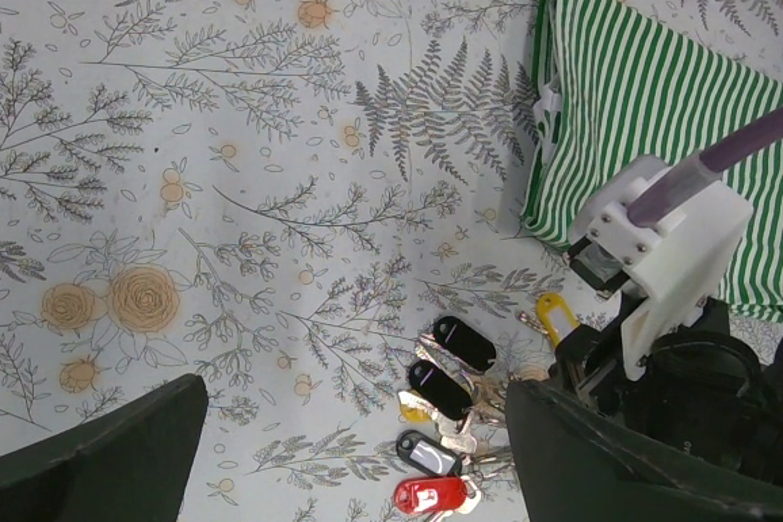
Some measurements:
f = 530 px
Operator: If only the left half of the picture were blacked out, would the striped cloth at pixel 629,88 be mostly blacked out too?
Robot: no
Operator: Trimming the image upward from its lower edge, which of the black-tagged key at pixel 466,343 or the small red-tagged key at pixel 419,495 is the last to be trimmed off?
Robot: the black-tagged key
